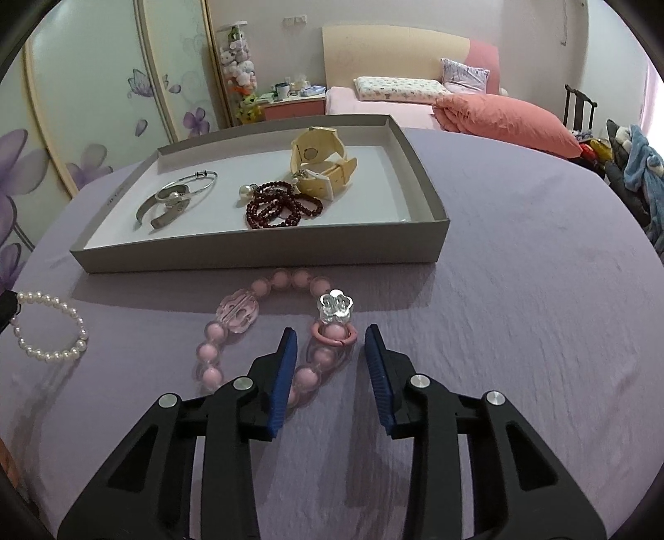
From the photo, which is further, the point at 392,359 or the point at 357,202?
the point at 357,202

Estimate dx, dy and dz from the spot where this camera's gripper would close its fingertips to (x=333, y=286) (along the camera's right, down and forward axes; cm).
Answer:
(0.0, -2.7, 2.2)

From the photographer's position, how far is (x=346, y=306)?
0.132 m

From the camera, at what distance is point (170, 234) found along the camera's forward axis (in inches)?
7.67

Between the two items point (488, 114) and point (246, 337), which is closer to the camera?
point (246, 337)

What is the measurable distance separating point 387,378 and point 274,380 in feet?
0.127

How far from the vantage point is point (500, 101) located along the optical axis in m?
0.801

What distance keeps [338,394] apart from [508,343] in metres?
0.100

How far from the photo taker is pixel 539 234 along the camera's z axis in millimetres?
169

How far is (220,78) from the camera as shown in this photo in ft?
4.965

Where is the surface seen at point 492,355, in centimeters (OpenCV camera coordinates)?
(8.8, 4.7, 11.4)

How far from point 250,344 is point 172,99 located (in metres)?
1.687

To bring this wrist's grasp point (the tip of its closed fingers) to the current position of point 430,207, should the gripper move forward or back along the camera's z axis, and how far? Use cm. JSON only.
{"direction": "forward", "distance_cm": 3.0}

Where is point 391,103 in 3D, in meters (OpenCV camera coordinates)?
(0.381, -1.055, 1.346)

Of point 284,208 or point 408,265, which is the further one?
point 284,208

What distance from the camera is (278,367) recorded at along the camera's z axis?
88 millimetres

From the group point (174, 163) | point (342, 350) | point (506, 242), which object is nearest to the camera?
point (342, 350)

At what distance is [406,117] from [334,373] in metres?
1.418

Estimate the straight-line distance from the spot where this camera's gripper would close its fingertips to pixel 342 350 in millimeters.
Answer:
9

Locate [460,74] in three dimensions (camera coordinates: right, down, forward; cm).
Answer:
(98.7, -150.6, 135.3)

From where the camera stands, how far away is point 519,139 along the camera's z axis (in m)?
0.769

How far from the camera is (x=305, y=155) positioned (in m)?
0.233

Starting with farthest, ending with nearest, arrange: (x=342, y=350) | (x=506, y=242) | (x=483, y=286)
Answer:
1. (x=506, y=242)
2. (x=483, y=286)
3. (x=342, y=350)

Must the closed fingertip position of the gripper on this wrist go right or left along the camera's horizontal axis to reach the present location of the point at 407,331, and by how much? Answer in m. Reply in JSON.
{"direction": "right", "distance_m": 0.039}

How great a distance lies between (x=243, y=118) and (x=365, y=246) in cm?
209.3

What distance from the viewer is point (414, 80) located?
144.5 centimetres

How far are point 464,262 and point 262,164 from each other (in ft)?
0.735
